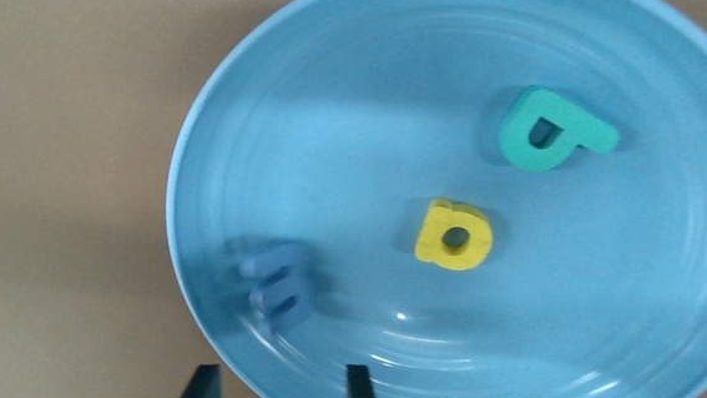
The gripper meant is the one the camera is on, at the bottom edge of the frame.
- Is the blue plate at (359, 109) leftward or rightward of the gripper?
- right
